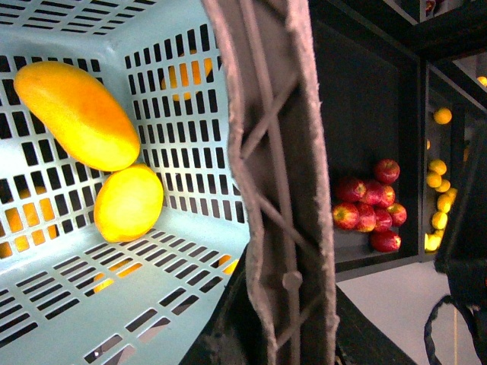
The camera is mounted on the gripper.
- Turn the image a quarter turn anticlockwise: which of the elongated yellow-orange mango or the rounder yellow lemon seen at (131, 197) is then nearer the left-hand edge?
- the elongated yellow-orange mango
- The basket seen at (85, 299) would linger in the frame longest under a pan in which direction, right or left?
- left
